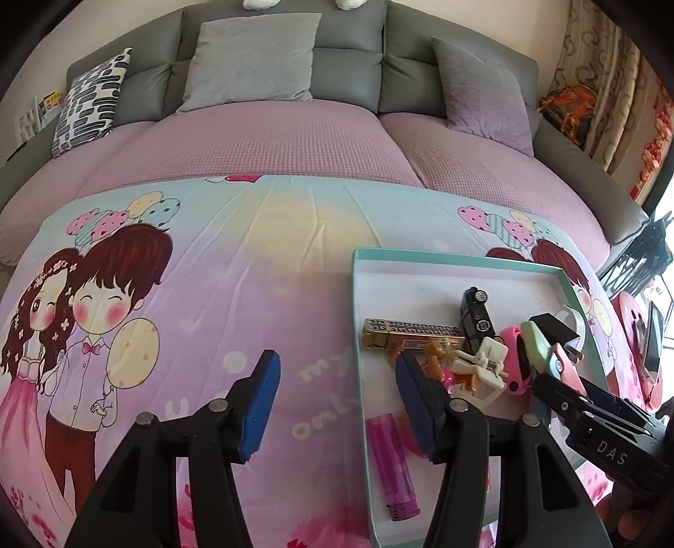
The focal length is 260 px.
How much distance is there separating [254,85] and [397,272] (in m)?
0.687

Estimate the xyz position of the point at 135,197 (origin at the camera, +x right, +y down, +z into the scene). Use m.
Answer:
(-0.294, -0.136, 0.279)

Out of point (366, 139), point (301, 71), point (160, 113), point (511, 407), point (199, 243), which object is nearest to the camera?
point (511, 407)

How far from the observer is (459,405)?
0.074m

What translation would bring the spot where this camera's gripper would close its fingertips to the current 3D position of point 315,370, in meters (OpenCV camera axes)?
(-0.015, 0.025, 0.056)

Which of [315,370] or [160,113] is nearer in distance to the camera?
[315,370]

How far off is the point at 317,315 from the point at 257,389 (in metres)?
0.127

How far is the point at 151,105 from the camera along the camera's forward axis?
589 mm

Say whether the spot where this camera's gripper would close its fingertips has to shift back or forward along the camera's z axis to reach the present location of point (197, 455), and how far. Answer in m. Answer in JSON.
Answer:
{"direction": "back", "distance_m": 0.077}

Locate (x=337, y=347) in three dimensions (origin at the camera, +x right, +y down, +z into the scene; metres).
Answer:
(0.001, 0.045, 0.199)

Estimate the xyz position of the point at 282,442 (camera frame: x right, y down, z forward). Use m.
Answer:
(-0.036, 0.104, 0.152)

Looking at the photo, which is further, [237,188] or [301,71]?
[301,71]

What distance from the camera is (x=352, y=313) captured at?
0.217m

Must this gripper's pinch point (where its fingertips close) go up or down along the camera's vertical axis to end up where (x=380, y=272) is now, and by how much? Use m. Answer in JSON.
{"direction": "up", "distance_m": 0.052}

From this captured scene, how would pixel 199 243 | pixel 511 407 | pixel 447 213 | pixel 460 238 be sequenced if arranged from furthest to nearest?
pixel 447 213 > pixel 460 238 > pixel 199 243 > pixel 511 407

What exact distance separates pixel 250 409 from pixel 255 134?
1.644 ft

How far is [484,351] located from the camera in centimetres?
15.5

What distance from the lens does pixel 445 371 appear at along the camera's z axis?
0.152 meters

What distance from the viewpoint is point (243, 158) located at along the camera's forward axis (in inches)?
14.57

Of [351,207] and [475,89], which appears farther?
[475,89]

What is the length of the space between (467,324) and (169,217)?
1.095ft

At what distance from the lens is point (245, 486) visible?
12.8cm

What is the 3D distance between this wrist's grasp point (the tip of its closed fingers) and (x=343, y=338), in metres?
0.073

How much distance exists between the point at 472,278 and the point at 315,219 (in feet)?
0.597

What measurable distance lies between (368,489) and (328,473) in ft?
0.103

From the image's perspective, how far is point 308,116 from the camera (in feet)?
1.662

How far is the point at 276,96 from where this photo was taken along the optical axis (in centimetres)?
56.3
